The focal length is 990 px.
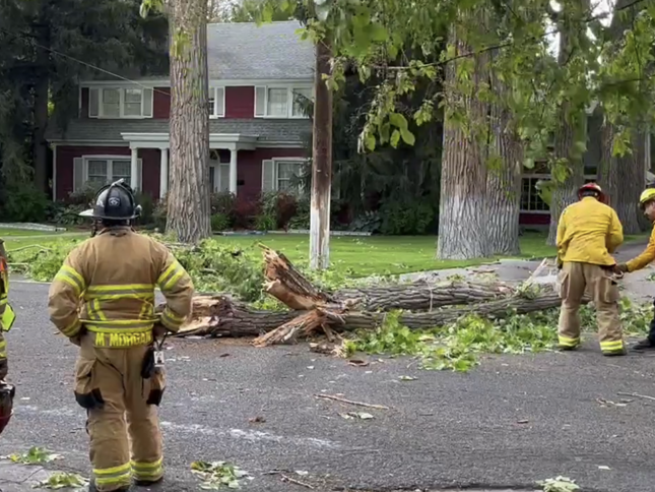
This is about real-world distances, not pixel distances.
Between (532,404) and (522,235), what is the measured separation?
2889 centimetres

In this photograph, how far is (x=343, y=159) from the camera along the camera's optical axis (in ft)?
117

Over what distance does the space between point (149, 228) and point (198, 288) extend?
2249cm

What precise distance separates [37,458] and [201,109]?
18.2m

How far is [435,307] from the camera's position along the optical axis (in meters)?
11.9

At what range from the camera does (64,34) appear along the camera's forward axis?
37696 mm

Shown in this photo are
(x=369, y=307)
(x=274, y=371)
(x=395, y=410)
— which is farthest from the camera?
(x=369, y=307)

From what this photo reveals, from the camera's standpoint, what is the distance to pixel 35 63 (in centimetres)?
3891

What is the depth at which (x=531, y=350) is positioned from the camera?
10539 mm

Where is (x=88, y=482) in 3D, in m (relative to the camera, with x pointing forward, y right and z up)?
(5.73, -1.40, -1.38)

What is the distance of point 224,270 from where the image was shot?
14.1 metres

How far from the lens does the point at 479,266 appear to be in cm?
1996

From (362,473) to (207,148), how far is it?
62.2 ft

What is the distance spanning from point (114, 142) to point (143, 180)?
6.58ft

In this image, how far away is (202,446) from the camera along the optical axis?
6.69 meters

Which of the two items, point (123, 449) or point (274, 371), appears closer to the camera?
point (123, 449)

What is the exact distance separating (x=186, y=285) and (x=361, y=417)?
8.18ft

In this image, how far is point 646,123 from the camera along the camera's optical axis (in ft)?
19.4

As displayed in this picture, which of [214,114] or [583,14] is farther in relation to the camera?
[214,114]

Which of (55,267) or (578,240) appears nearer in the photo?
(578,240)

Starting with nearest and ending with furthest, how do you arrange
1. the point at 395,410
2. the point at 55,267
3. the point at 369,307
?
the point at 395,410 → the point at 369,307 → the point at 55,267

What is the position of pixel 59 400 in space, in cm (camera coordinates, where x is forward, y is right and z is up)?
(798, -218, -125)

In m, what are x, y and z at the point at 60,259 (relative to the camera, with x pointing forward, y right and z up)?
(17.56, -4.79, -0.25)
